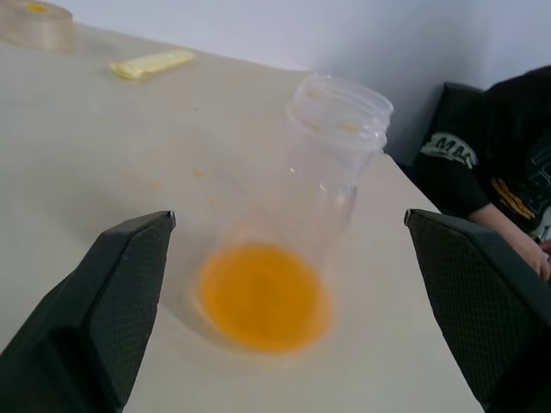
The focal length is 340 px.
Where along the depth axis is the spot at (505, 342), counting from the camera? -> 61 millimetres
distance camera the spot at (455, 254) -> 76 millimetres
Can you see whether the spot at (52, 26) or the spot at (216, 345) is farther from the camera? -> the spot at (52, 26)
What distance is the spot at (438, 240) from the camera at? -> 84 millimetres
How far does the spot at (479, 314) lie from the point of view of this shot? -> 68 millimetres
